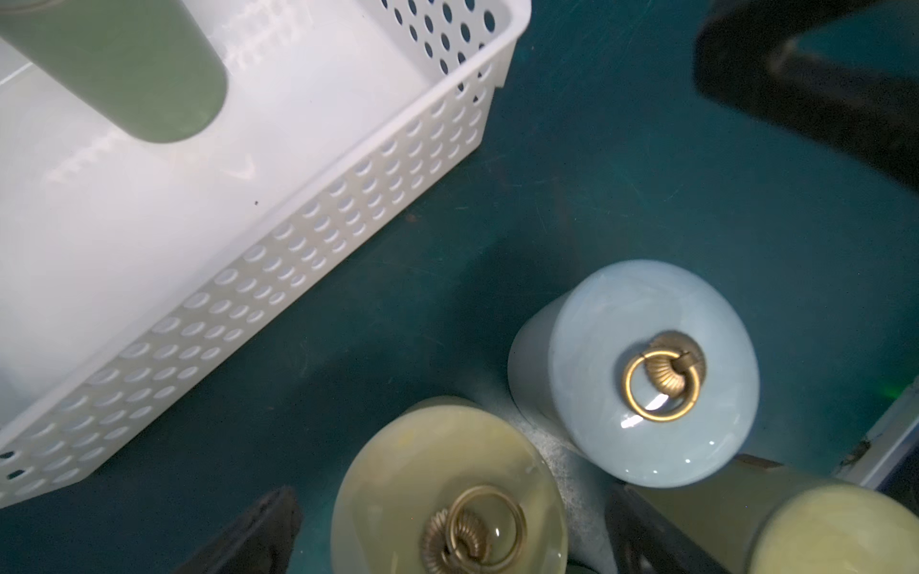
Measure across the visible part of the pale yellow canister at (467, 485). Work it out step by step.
Actual size: about 7.2 cm
Opposite edges: (341, 485), (557, 485)
Size in the image = 557 - 341 = 216 px
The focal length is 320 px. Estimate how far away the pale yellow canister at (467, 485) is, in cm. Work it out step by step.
Depth = focal length * actual size / size in the image = 320 * 7.2 / 216 = 10.7 cm
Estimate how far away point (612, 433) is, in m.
0.11
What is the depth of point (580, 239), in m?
0.21
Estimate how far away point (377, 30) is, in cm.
22.6
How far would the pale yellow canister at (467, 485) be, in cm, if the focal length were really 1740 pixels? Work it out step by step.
Depth = focal length * actual size / size in the image = 1740 * 7.2 / 216 = 58.0 cm
